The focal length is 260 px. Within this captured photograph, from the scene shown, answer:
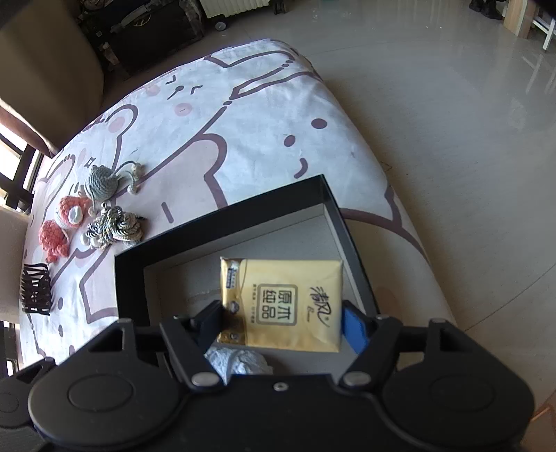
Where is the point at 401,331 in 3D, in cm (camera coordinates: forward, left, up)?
(8.2, -4.3, -3.2)

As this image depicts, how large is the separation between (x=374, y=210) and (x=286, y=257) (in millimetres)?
98

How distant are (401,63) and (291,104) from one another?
512 millimetres

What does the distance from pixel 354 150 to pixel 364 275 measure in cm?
17.4

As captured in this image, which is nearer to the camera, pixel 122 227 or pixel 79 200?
pixel 122 227

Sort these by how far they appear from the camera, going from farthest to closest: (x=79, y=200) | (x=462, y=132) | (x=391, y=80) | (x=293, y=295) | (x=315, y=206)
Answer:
(x=391, y=80), (x=462, y=132), (x=79, y=200), (x=315, y=206), (x=293, y=295)

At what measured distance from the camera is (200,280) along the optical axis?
0.793 ft

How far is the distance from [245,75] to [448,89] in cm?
52.4

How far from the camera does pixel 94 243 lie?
27.0 cm

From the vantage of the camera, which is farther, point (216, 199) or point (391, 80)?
point (391, 80)

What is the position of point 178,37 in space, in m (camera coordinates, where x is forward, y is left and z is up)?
(0.748, 0.428, 0.836)

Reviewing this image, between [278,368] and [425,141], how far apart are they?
0.49m

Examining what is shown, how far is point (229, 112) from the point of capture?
1.063 feet

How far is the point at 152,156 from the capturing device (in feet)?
1.07

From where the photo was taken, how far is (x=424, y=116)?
0.46m

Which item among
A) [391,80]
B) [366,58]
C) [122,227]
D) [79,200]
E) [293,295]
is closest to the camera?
[293,295]

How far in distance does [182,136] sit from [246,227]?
0.669 ft

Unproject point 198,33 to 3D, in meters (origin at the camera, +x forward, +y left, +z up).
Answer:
(0.776, 0.352, 0.867)

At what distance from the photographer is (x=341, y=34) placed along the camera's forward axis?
2.110ft

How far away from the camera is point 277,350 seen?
0.682 feet

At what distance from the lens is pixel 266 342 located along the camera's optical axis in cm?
12.2

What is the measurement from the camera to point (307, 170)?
0.871 feet

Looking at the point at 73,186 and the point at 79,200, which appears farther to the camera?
the point at 73,186
